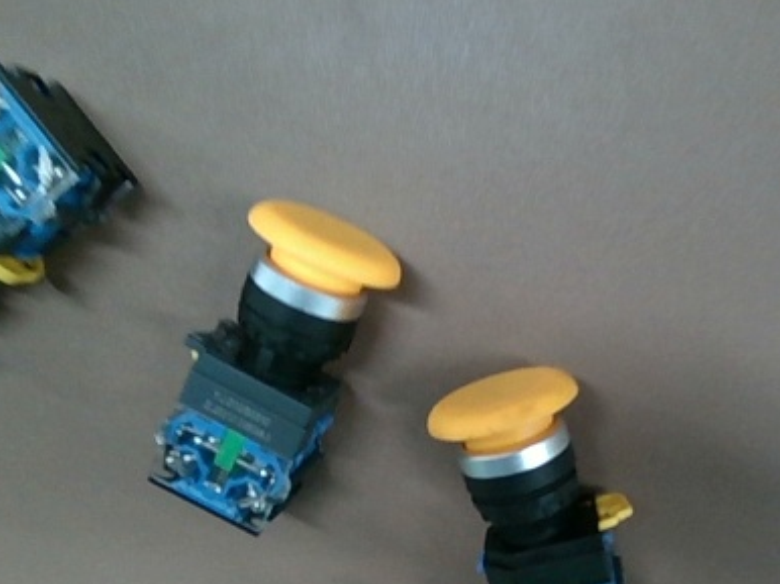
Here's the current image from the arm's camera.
how long is the yellow button near (320, 251)
Use cm. Answer in a sentence. Answer: In the real world, the longest dimension of the yellow button near (320, 251) is about 3.7 cm.
